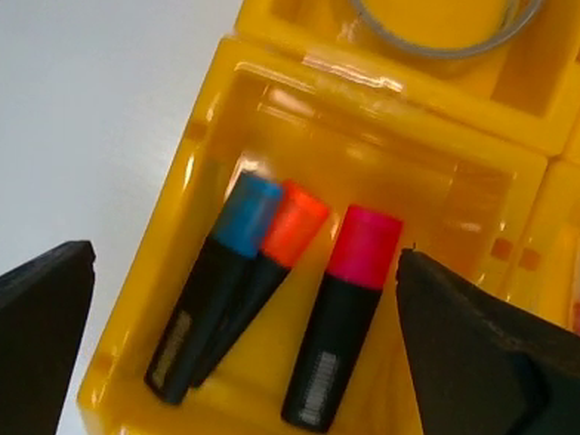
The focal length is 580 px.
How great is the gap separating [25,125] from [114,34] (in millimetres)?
63

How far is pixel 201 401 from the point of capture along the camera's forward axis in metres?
0.28

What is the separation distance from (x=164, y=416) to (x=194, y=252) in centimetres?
7.2

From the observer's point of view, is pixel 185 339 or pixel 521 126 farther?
pixel 185 339

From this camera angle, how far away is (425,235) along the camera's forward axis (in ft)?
0.89

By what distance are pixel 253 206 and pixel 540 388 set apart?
0.624 feet

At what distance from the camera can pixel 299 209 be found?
260 mm

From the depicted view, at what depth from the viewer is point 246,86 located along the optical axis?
0.21 metres

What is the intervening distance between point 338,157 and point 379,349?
0.09 metres

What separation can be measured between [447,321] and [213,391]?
0.19 metres

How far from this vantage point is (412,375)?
0.441ft

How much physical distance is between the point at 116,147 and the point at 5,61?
0.07 meters

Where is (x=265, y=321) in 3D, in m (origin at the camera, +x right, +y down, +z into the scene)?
(-0.012, 0.049, 0.277)

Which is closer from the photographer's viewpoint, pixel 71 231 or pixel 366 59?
pixel 366 59

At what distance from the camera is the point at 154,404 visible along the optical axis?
25.7 centimetres

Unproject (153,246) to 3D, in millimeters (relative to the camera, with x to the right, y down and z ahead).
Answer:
(-48, 10, 201)

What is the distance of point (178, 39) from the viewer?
27.6 cm

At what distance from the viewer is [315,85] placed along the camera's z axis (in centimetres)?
19.8

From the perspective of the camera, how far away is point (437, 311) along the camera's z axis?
0.11m

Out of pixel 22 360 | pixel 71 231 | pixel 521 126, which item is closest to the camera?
pixel 22 360

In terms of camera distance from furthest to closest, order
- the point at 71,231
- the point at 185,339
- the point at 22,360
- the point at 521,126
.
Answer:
the point at 71,231, the point at 185,339, the point at 521,126, the point at 22,360

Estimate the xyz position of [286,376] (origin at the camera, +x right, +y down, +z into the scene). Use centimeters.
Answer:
(-0.2, 7.5, 27.8)

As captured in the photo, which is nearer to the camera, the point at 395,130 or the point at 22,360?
the point at 22,360
